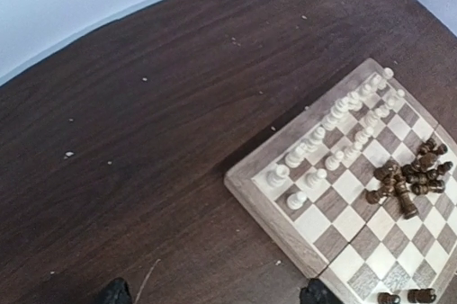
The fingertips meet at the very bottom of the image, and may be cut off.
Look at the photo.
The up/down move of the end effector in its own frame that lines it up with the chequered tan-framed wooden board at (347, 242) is 12.9cm down.
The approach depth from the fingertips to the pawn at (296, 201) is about 17.3cm.
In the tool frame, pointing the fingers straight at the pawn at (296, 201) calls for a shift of 7.9cm right and 8.7cm down.
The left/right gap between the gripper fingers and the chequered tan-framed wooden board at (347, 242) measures 13.8cm right.
